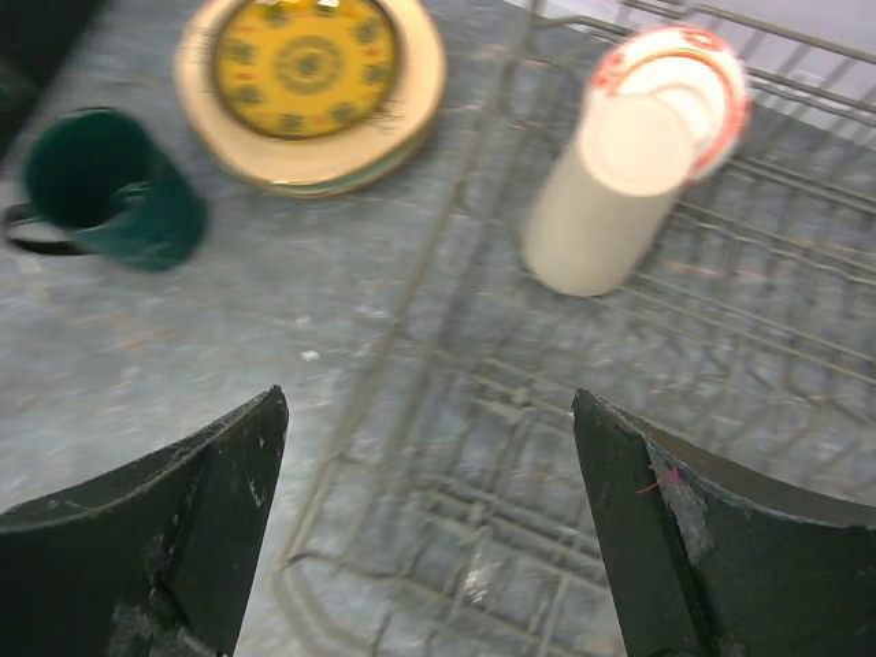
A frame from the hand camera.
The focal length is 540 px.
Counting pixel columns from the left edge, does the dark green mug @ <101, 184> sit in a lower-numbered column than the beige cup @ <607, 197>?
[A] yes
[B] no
A

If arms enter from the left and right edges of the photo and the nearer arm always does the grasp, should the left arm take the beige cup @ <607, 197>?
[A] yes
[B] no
B

